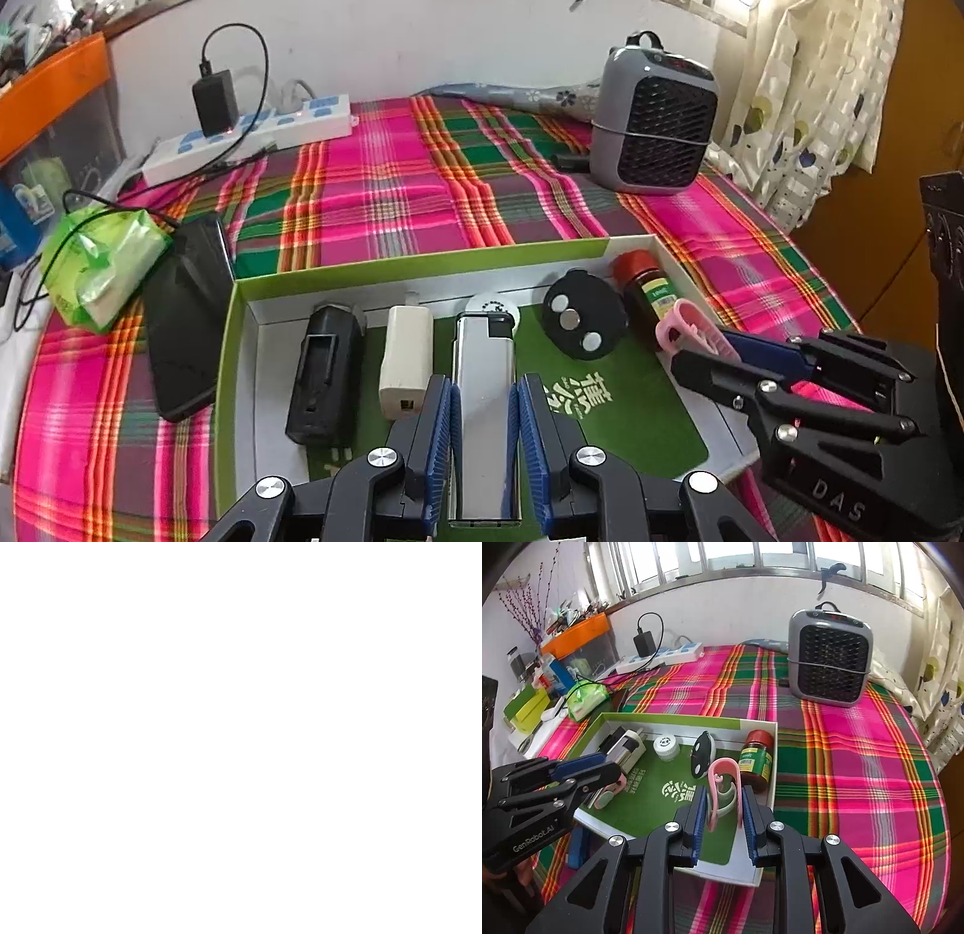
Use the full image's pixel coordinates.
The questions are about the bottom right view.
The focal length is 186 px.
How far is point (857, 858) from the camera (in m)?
0.050
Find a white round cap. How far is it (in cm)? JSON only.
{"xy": [666, 747], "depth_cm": 19.1}
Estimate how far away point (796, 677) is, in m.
0.222
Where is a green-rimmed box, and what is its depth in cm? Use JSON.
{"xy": [668, 718], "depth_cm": 20.6}
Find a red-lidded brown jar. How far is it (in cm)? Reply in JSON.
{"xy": [758, 760], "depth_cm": 15.4}
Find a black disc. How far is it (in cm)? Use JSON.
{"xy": [703, 757], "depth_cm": 16.9}
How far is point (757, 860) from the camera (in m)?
0.066
